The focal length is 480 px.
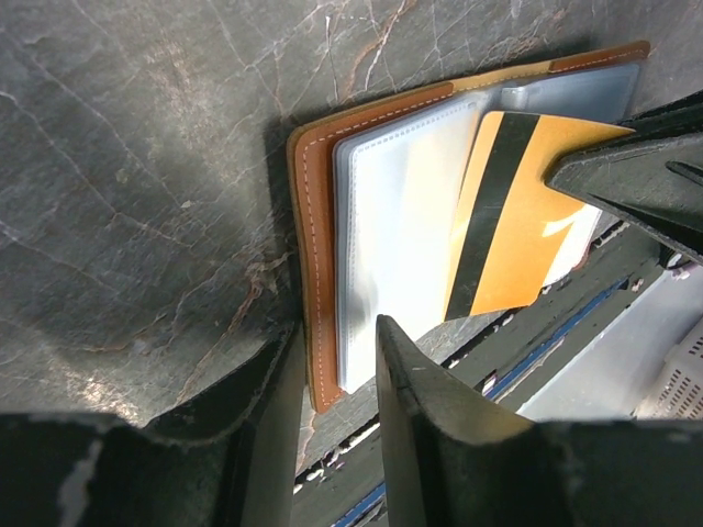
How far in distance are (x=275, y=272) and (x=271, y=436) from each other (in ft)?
0.20

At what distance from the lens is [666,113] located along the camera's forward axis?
15.2 cm

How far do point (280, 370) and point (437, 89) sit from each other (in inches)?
3.49

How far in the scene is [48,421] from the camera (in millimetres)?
33

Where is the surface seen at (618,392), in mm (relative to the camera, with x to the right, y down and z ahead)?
(320, 155, 570)

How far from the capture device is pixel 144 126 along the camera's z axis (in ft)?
0.31

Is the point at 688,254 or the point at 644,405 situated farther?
the point at 644,405

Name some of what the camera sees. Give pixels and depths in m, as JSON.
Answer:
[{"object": "open holder", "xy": [315, 242], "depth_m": 0.128}, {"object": "yellow card", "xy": [519, 220], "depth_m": 0.181}]

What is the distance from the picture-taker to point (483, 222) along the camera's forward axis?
6.79 inches

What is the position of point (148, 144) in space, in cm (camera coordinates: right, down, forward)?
(-4.1, -2.4, 9.5)

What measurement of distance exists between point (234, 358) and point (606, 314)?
0.32m

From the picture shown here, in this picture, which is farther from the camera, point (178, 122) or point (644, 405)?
point (644, 405)

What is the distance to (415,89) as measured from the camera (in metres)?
0.13

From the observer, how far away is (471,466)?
0.148ft

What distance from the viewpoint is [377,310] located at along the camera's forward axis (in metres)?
0.16

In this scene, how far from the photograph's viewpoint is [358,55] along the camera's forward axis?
11.6 centimetres

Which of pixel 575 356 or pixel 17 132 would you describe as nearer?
pixel 17 132

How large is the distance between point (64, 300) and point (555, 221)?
172 mm
